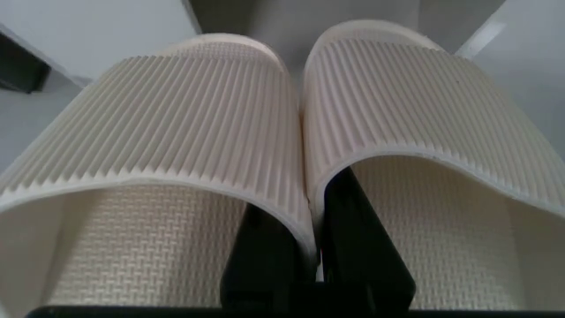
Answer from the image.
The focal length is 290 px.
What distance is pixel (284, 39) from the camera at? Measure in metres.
0.481 metres or so.
